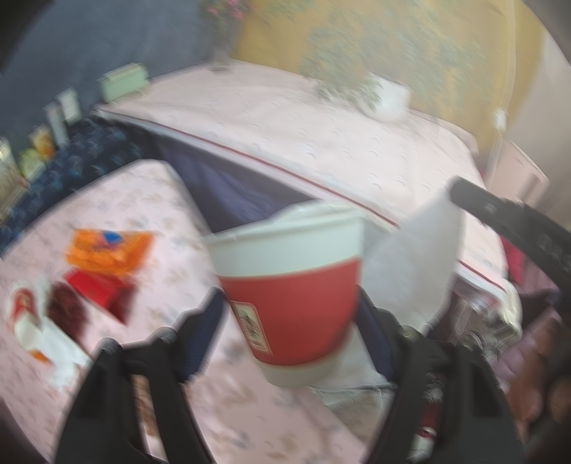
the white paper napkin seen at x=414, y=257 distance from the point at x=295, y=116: 0.460m.
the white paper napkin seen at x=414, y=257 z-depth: 0.144m.
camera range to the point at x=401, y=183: 0.363m.
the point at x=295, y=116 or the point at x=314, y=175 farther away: The point at x=295, y=116.
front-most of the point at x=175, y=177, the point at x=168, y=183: The point at x=168, y=183.
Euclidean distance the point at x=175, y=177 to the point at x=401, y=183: 0.446m.
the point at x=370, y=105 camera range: 0.521m.
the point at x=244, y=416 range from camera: 0.158m.
